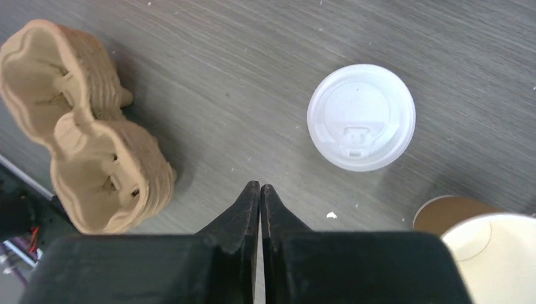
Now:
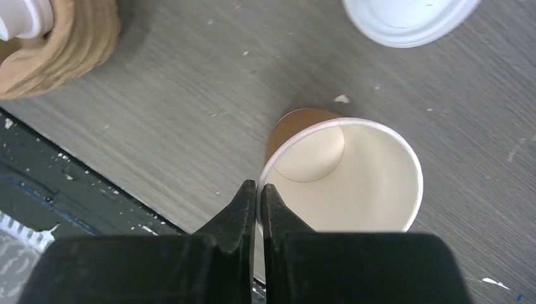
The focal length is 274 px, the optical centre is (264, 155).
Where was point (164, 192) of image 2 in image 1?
hidden
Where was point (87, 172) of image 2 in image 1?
hidden
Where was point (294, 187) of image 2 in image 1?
hidden
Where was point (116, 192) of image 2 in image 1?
hidden
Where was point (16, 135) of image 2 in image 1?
hidden
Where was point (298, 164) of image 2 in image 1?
hidden
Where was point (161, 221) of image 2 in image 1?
out of view
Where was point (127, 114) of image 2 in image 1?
[180, 232]
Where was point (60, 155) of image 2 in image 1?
hidden
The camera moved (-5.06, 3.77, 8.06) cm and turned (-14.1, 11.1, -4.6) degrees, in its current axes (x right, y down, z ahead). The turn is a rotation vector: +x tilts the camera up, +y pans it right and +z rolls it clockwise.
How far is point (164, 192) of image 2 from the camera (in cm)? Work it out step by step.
Match in image 1: hidden, so can't triangulate
Depth by eye: about 26.1 cm
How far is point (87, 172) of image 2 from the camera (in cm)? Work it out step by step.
Match in image 1: hidden, so can't triangulate
Depth by eye: about 26.2 cm
